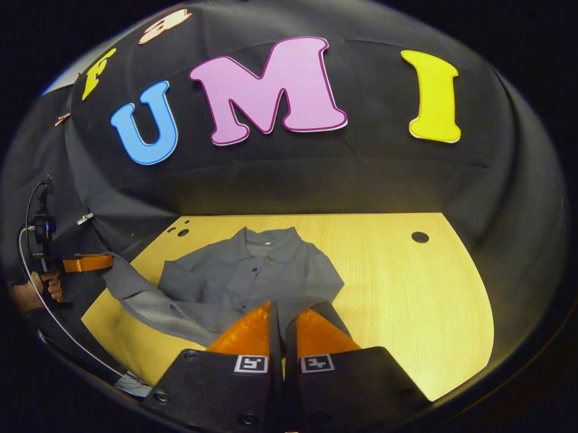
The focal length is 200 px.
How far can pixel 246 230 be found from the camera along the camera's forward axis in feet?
2.048

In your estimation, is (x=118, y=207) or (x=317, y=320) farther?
(x=118, y=207)

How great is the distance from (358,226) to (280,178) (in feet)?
0.971

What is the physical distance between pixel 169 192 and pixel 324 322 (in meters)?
0.749

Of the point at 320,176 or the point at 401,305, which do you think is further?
the point at 320,176

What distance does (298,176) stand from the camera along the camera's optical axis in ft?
1.867

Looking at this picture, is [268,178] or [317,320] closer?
[317,320]

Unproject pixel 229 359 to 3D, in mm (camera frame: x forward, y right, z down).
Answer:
(57, -24, 69)

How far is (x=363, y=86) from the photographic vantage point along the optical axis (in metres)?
0.319

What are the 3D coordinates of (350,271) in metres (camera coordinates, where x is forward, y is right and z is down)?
(0.429, 0.148, 0.148)

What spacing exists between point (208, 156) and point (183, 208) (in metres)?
0.351

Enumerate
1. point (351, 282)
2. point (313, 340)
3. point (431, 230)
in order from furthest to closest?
point (431, 230), point (351, 282), point (313, 340)

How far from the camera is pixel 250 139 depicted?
0.476 metres

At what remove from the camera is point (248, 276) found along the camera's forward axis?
463mm

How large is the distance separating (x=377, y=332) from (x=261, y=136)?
57.7cm

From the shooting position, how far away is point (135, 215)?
67.7cm

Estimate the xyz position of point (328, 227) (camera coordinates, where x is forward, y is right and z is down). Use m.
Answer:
(0.609, 0.127, 0.040)

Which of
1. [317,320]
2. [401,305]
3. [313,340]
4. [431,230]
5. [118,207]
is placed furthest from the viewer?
[118,207]

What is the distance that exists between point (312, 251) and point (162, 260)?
0.527 m

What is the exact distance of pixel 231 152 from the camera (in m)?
0.506

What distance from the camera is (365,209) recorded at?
0.634m

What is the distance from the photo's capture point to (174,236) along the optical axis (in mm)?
715

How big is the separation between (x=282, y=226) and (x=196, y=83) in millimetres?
573
